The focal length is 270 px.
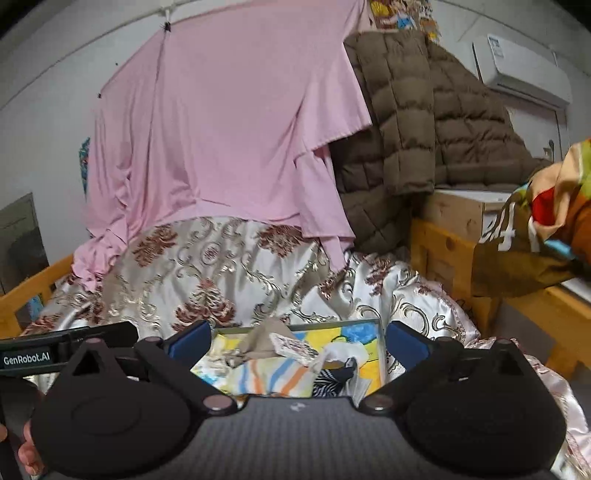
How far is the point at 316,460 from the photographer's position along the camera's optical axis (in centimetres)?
3.9

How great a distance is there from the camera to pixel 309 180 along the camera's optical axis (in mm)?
714

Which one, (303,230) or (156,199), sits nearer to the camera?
(303,230)

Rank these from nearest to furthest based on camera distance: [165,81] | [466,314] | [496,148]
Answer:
[466,314] < [496,148] < [165,81]

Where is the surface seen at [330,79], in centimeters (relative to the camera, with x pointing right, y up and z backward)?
(8.7, 49.3, -64.4)

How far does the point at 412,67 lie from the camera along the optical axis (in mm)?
491

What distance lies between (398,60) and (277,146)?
22.28 inches

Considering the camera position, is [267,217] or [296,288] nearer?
[296,288]

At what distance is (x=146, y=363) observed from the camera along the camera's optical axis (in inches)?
2.83

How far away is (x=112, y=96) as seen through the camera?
87.2cm

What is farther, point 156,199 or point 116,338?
point 156,199

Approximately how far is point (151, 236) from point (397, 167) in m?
0.70

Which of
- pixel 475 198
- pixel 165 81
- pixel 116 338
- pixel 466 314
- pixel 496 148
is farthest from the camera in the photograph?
pixel 165 81

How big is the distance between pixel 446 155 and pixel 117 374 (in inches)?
27.37

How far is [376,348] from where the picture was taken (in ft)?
1.45

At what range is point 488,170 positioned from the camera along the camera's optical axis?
19.38 inches

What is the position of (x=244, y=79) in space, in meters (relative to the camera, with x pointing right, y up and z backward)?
(-0.210, 0.695, -0.892)

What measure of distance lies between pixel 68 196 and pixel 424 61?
1.60m

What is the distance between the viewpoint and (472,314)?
395 mm

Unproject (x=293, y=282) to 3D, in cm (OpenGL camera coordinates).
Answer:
(-1.2, -5.8, -62.5)

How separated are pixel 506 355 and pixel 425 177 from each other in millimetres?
489

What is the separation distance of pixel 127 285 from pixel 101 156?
2.436 feet

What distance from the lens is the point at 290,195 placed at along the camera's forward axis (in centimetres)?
96.6
